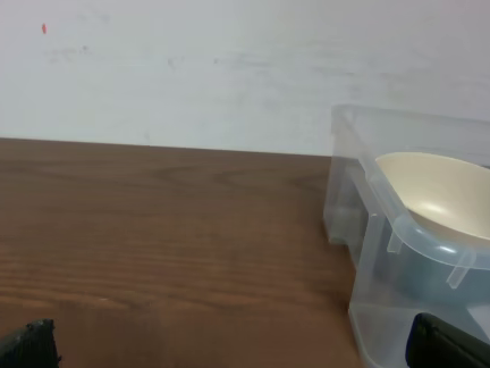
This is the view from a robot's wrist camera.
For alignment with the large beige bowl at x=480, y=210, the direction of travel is right.
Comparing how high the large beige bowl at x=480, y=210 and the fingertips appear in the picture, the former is higher.
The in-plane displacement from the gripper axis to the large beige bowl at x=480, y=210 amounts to 11 inches to the right and 4 inches down.
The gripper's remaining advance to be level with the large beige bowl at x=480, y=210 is 11 inches.
